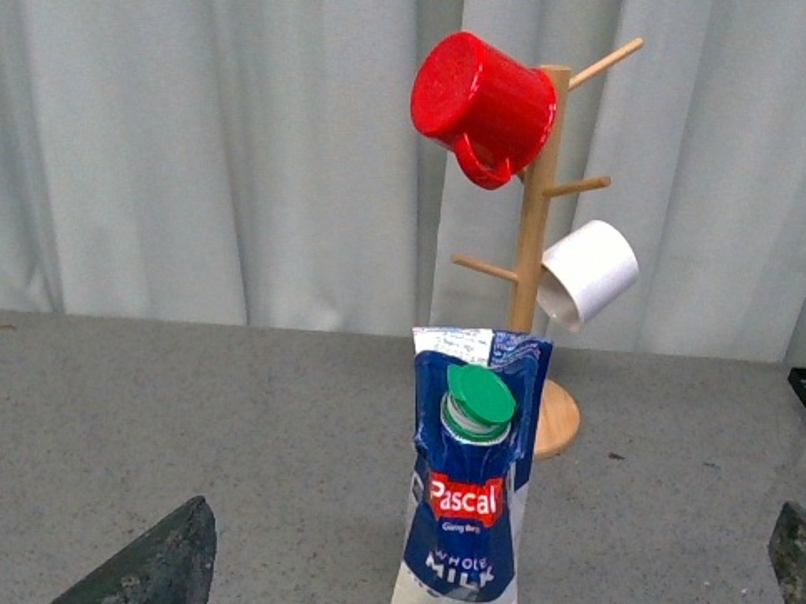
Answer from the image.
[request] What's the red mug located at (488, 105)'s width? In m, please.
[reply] 0.092m wide.
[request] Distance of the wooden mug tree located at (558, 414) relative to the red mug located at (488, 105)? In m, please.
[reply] The distance is about 0.281m.
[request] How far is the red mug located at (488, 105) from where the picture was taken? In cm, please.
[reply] The camera is 39.9cm from the red mug located at (488, 105).
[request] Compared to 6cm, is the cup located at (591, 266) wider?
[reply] yes
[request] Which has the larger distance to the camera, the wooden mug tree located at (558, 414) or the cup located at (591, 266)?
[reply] I think the wooden mug tree.
